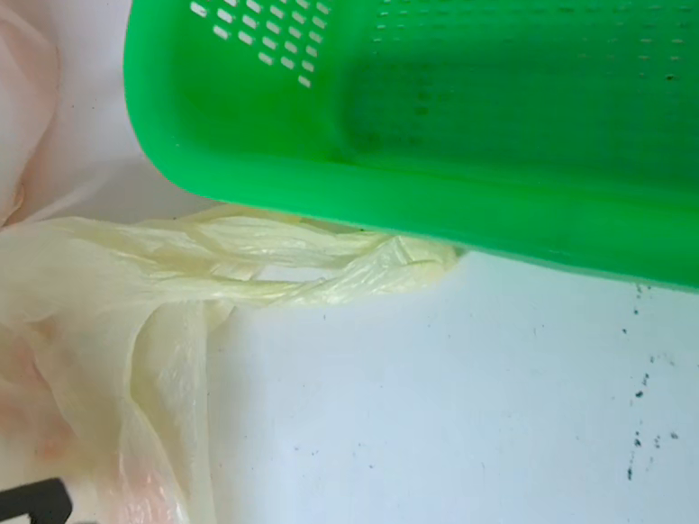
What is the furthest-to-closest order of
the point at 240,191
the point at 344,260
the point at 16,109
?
the point at 16,109 > the point at 344,260 > the point at 240,191

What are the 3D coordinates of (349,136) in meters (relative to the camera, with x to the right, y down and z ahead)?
(0.002, -0.059, 0.299)

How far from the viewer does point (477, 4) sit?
0.897 feet

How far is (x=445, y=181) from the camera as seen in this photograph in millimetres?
171

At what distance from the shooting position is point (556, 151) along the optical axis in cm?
24.2

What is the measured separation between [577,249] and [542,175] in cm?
10.2

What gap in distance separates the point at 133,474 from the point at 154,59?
19.4cm

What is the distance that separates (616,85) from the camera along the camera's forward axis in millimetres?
234

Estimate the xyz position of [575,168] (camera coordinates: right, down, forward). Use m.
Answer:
(0.092, -0.036, 0.237)

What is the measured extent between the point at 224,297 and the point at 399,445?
0.384 ft

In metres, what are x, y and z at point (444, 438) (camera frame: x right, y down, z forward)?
(0.040, 0.067, 0.251)

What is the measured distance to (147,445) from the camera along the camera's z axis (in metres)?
0.322

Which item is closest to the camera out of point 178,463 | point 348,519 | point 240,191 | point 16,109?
point 240,191

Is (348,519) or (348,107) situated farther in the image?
(348,107)

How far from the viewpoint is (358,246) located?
0.939 feet

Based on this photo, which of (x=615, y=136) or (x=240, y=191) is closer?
(x=240, y=191)

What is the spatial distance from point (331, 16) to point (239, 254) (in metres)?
0.123

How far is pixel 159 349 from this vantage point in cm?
33.5

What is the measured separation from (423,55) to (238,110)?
91 millimetres

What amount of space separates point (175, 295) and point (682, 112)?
251 mm

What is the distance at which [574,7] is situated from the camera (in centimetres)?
24.8

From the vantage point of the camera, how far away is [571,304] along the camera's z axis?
0.233 meters
